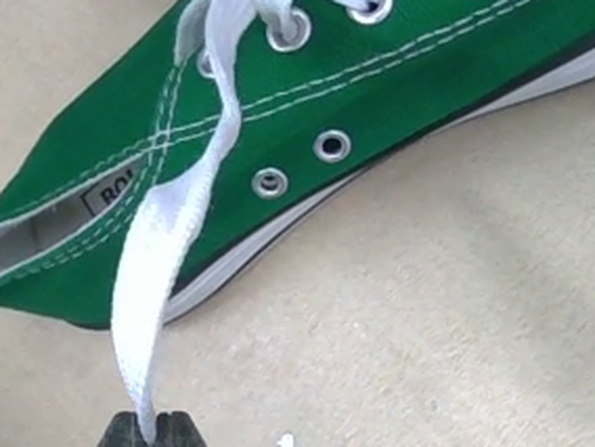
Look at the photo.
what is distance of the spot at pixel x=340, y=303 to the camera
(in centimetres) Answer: About 26 cm.
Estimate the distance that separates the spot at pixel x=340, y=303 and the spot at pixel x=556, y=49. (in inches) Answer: About 3 in.
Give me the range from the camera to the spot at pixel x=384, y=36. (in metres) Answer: About 0.19 m.
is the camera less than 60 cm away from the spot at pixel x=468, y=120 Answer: Yes.
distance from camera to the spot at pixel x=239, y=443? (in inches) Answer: About 10 in.
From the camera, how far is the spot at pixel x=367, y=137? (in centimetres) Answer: About 22 cm.
